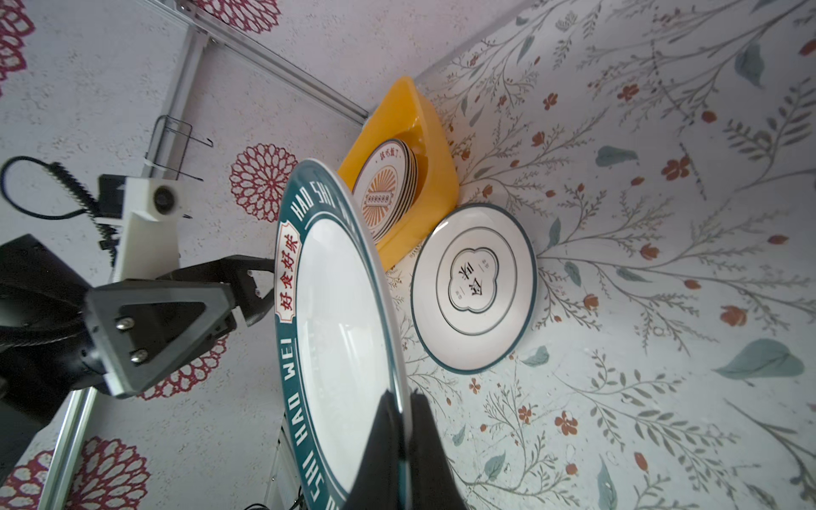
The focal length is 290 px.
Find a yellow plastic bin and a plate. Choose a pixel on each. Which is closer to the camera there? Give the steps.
Yellow plastic bin: pixel (403, 119), depth ~ 50.0 cm
Plate: pixel (474, 270), depth ~ 33.6 cm
Comparison: 33.6 < 50.0
Closer: plate
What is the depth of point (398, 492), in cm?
6.3
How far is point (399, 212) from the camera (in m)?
0.431
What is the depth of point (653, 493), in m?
0.183
